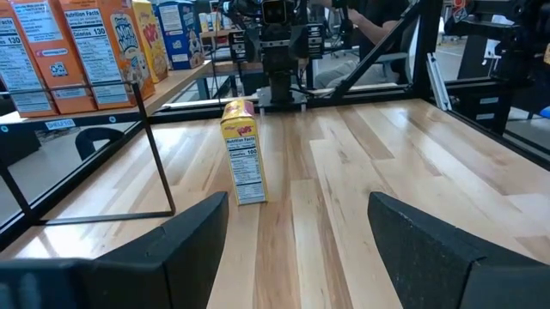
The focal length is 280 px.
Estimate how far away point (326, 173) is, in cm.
44.0
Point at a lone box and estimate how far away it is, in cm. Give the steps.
Pixel: (242, 163)
Opposite edges: (233, 101), (253, 202)
Apparent span = √((253 - 233)² + (202 - 101)²) = 103 px
Physical span ≈ 13.9 cm
Distance = focal length × physical span / apparent span = 280 × 13.9 / 103 = 37.8 cm
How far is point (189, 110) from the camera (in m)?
0.79
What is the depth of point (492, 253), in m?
0.06
